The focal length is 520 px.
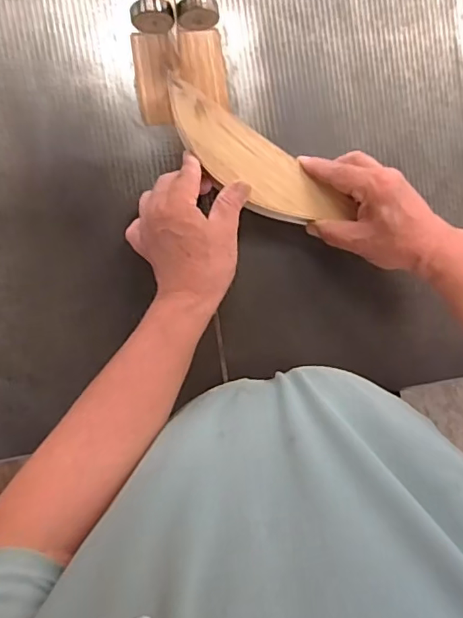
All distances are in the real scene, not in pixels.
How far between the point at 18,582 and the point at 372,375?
362mm

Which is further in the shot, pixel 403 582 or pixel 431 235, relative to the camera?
pixel 431 235

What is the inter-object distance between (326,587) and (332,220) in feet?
1.101

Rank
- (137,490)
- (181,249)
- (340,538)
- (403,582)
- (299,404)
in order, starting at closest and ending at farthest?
(403,582) < (340,538) < (137,490) < (299,404) < (181,249)

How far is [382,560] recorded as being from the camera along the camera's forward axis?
22.1 cm

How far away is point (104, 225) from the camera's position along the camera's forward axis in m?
0.514

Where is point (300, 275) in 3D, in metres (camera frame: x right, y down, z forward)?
(0.073, -0.034, 0.525)

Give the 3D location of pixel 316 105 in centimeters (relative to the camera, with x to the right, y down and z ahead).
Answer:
(8.9, -20.7, 53.0)

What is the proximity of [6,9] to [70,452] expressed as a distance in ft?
1.340

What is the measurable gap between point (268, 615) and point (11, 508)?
0.199 meters

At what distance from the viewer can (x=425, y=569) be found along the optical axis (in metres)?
0.209

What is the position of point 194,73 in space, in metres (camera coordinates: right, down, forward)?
(-0.033, -0.228, 0.517)

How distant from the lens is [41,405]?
0.516 meters

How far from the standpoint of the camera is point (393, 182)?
1.444 feet

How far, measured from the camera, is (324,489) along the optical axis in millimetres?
271

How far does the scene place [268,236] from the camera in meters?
0.521

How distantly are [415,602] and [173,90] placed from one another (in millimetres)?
435

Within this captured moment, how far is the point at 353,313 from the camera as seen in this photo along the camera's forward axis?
534 millimetres

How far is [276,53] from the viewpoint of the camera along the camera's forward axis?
1.722ft

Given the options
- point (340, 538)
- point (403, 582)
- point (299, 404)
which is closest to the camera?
point (403, 582)

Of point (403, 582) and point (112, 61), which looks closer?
point (403, 582)

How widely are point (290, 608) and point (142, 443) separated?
195 mm
